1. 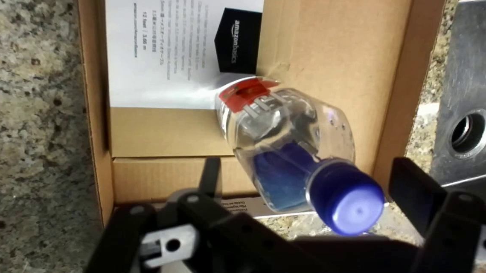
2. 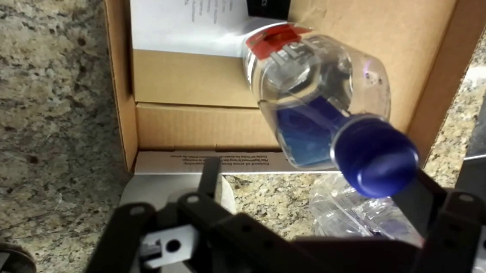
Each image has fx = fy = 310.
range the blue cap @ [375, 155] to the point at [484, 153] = 684 millimeters.
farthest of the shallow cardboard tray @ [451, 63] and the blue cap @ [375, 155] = The shallow cardboard tray.
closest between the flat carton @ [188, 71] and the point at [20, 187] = The flat carton @ [188, 71].
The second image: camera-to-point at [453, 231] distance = 89 millimeters.
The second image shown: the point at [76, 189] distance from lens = 344 millimeters.
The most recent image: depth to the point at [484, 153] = 640 millimeters.
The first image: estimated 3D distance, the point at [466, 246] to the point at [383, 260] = 22 millimeters.
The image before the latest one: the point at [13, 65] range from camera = 265 millimeters.
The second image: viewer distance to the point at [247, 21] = 263 millimeters.
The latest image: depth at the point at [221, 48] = 269 millimeters.
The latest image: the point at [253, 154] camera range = 345 millimeters.
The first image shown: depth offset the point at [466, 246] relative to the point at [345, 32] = -246 millimeters.
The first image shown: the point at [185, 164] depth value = 329 millimeters.
